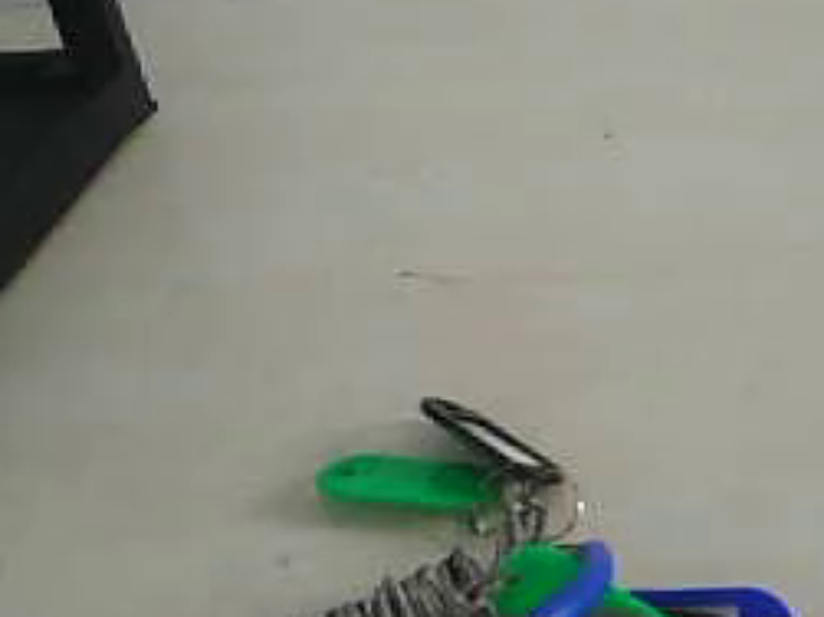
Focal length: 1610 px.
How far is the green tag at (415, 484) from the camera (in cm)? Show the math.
True size ≈ 4.7 cm
Opposite edges: (319, 476), (496, 492)
Size in the image = √((496 − 319)² + (492 − 476)²) = 178 px
Depth = focal length × true size ÷ size in the image = 1610 × 4.7 ÷ 178 = 42.5 cm
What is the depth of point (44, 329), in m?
0.505
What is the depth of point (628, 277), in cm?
47.8
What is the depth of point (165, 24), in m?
0.683
